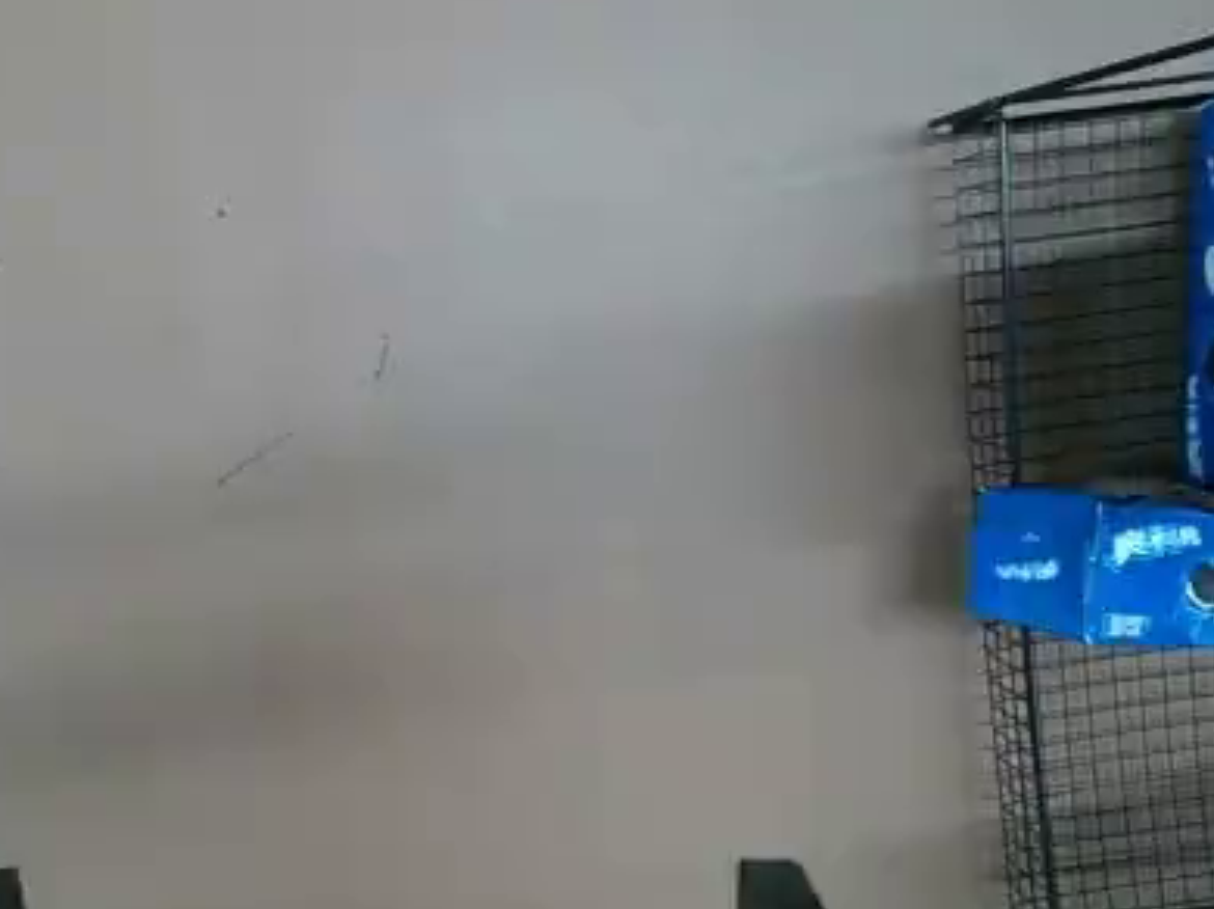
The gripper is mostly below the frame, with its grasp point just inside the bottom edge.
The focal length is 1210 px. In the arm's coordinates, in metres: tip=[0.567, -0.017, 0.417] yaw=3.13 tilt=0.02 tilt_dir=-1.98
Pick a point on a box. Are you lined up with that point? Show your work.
Box: at (1087, 568)
Where the gripper would land: (436, 484)
Gap right in the image: about 0.245 m
Gap up in the image: about -0.020 m
Image right, in the arm's axes = (cos(yaw), sin(yaw)) = (cos(3.13), sin(3.13)) = (-1.000, 0.012)
Image up, in the arm's axes = (-sin(yaw), cos(yaw)) = (-0.012, -1.000)
Move = gap right * image right + gap up * image up = 0.245 * (-1.000, 0.012) + (-0.020) * (-0.012, -1.000) = (-0.245, 0.023) m
Goal = tip + move = (0.567, -0.017) + (-0.245, 0.023) = (0.322, 0.006) m
Length of the move = sqrt((-0.245)^2 + 0.023^2) = 0.246 m
Lined up (within 0.02 m)? 0.246 >= 0.02, so no
